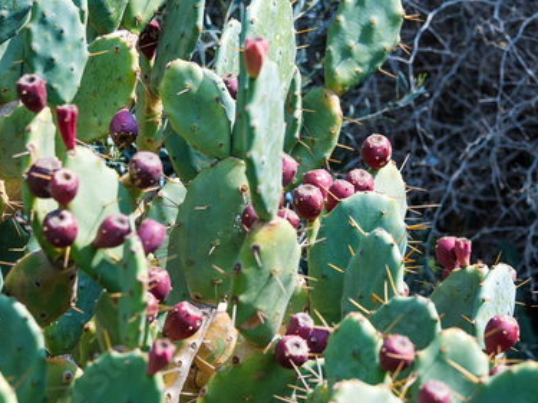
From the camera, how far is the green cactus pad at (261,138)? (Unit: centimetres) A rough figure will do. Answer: 162 cm.
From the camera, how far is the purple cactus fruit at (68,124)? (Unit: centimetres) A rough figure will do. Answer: 161 cm.
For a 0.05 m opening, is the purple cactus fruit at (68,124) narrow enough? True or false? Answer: True.
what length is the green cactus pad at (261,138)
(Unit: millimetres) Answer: 211 mm.
